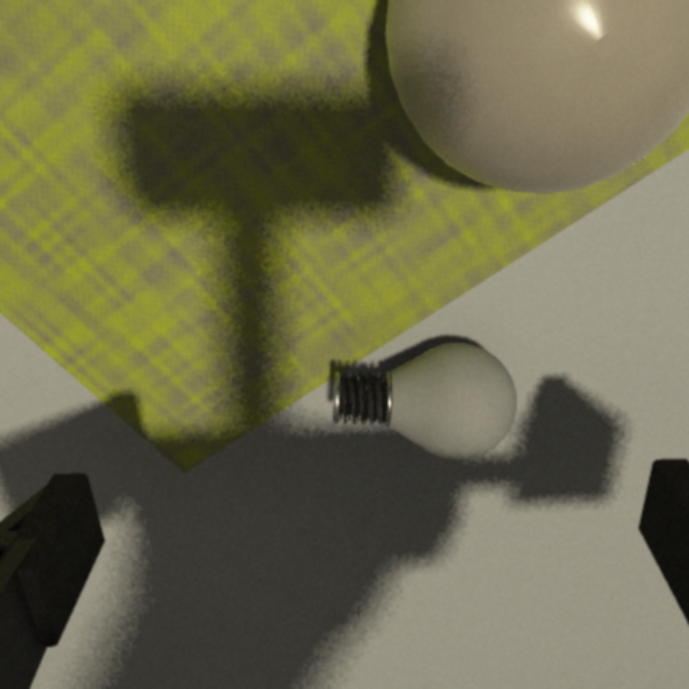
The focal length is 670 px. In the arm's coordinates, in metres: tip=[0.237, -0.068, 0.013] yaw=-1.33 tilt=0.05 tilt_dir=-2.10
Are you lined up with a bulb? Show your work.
Bulb: pixel (435, 401)
Going straight down, the gripper lands at: (361, 397)
Gap right in the picture ≈ 0.017 m
Gap up in the picture ≈ 0.003 m
Picture right, in the arm's axes = (cos(yaw), sin(yaw)) = (cos(-1.33), sin(-1.33)) = (0.238, -0.971)
Picture up, in the arm's axes = (-sin(yaw), cos(yaw)) = (0.971, 0.238)
Move = gap right · picture right + gap up · picture up = 0.017 · (0.238, -0.971) + 0.003 · (0.971, 0.238) = (0.007, -0.016) m
New position = tip + move = (0.237, -0.068) + (0.007, -0.016) = (0.244, -0.084) m
Distance to move = √(0.007² + (-0.016)²) = 0.017 m
Lined up (within 0.02 m)? 0.017 < 0.02, so yes
